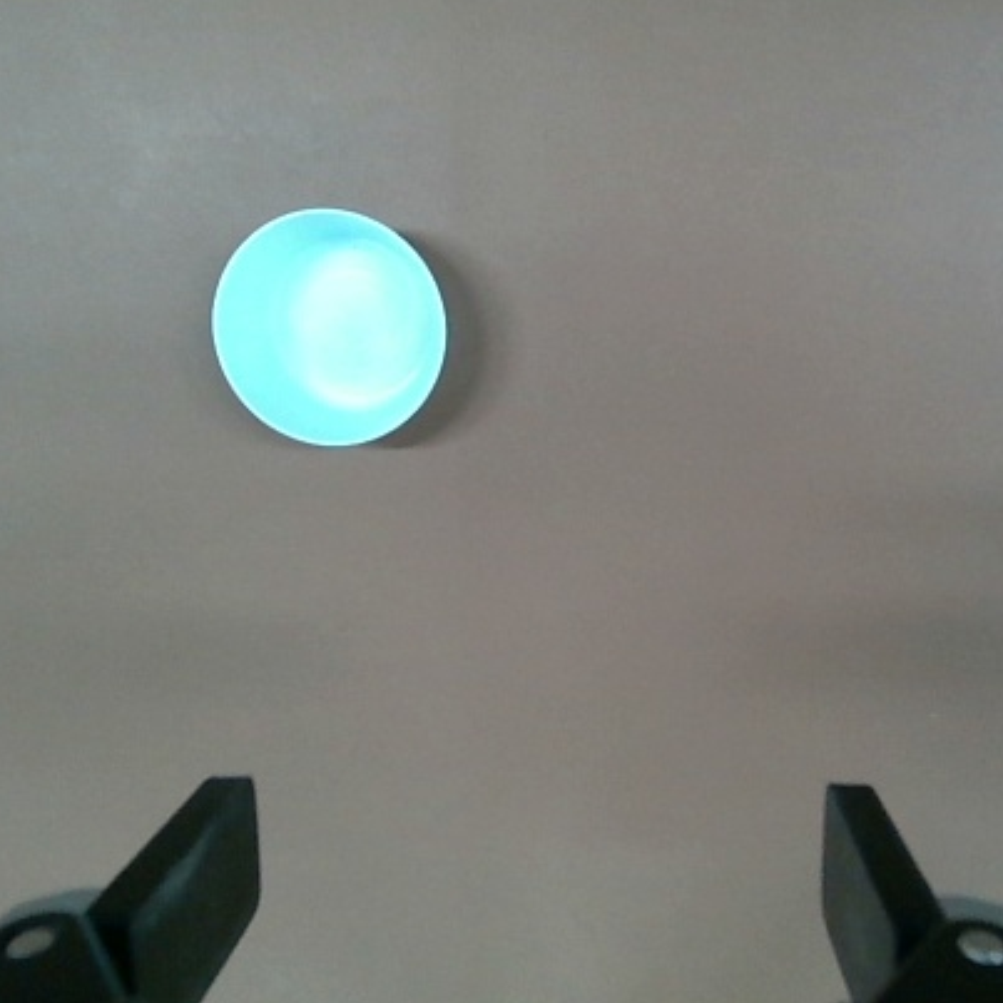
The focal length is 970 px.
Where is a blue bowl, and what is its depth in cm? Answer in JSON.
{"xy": [334, 327], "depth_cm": 52.4}
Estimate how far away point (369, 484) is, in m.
0.542
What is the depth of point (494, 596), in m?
0.551
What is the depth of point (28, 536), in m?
0.552
